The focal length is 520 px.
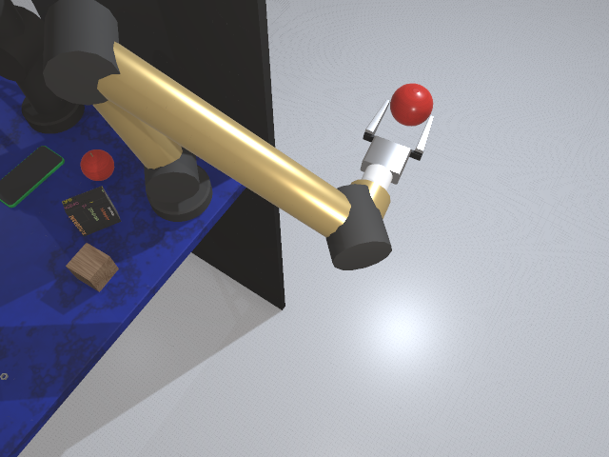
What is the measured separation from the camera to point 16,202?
1012 mm

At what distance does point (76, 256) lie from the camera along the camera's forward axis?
0.907m

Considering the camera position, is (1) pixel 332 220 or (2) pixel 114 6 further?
(2) pixel 114 6

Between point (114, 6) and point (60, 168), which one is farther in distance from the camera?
point (60, 168)

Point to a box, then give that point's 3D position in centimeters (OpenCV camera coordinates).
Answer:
[91, 210], at (-38.1, -3.2, 93.5)

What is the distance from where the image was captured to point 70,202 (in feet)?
3.006

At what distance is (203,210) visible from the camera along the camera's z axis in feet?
3.298

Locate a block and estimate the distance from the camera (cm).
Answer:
(92,267), 89.7 cm

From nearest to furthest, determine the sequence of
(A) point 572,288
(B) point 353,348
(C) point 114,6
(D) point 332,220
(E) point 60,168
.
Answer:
(D) point 332,220 → (C) point 114,6 → (E) point 60,168 → (B) point 353,348 → (A) point 572,288

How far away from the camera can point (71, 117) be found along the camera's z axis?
1090 mm

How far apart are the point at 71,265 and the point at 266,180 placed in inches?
15.89

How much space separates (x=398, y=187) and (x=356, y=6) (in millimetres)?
1110

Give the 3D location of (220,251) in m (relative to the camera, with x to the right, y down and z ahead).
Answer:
(-0.286, 0.079, 1.772)

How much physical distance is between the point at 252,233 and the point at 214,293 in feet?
1.740

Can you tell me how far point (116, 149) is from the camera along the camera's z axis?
3.558 ft

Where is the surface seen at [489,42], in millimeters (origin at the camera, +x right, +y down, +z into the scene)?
(906, -911, 2557)

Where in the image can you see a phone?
(29, 175)

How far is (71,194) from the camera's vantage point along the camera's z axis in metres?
1.030

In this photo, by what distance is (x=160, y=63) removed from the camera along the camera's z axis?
1.042m

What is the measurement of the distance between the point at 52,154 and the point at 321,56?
1690 millimetres
